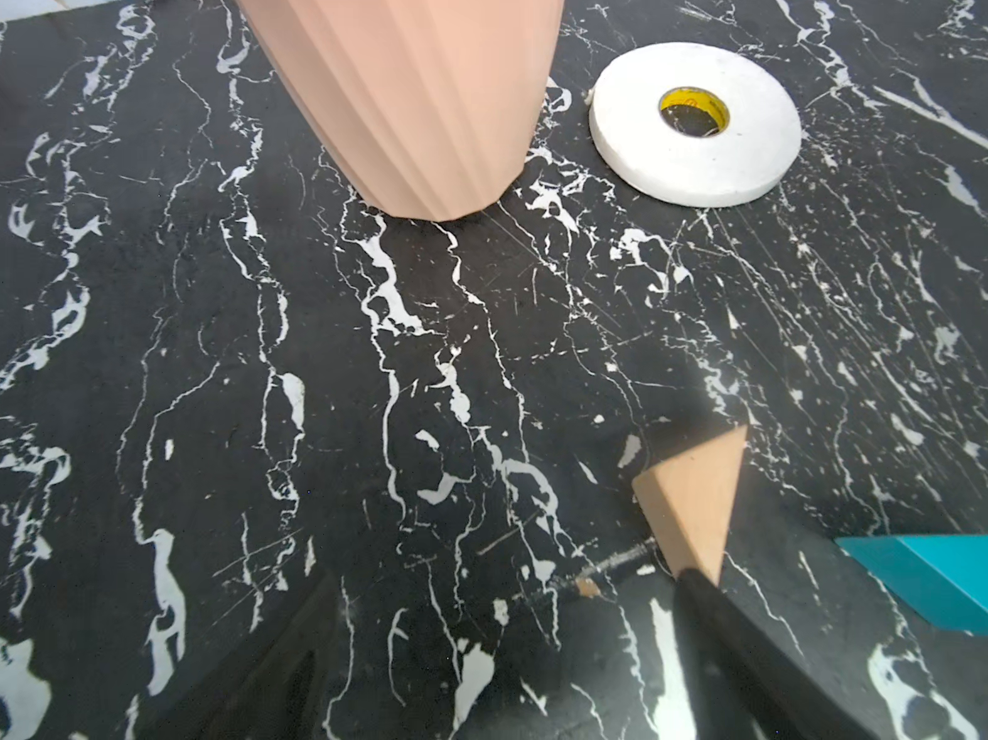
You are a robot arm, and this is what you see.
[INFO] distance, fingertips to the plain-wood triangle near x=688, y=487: 7.9cm.
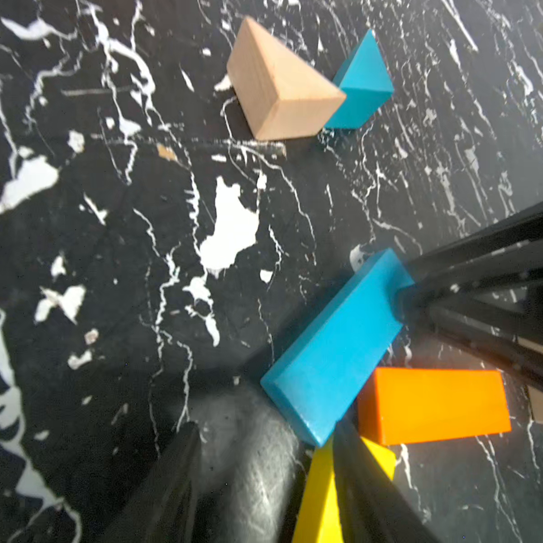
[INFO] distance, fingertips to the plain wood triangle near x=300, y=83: 13.3cm.
